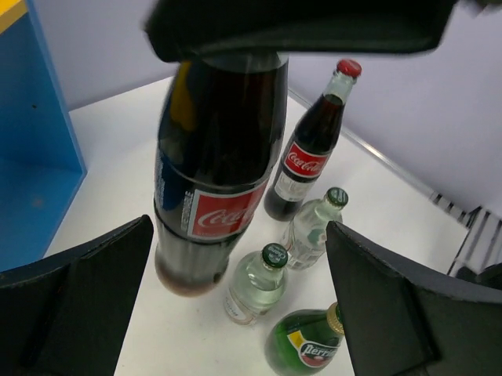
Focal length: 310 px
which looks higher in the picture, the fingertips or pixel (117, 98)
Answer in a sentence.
In the picture, pixel (117, 98) appears higher than the fingertips.

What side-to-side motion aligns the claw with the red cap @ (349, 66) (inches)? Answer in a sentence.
I need to move sideways to line up with the red cap @ (349, 66), and the move is 4 inches right.

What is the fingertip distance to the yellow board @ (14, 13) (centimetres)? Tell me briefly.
The yellow board @ (14, 13) lies roughly 31 centimetres from the fingertips.

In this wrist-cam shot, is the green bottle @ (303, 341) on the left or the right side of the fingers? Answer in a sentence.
To center on the green bottle @ (303, 341), the arm must translate right.

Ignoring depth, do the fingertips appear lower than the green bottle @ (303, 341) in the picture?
No.

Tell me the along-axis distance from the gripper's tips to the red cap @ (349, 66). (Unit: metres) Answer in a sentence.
Ignoring sideways offset, the red cap @ (349, 66) is ahead of the fingertips along the gripper's axis by 0.24 metres.

